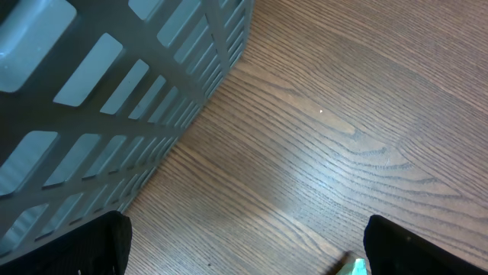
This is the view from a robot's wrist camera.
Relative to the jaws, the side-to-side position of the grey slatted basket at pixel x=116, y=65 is 5.2 cm left.
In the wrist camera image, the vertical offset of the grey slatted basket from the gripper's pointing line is 5.4 cm up.
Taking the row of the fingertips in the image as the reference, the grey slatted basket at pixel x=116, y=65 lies above it.
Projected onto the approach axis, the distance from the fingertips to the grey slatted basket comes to 3.4 cm.
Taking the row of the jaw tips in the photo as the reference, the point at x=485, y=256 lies below it.
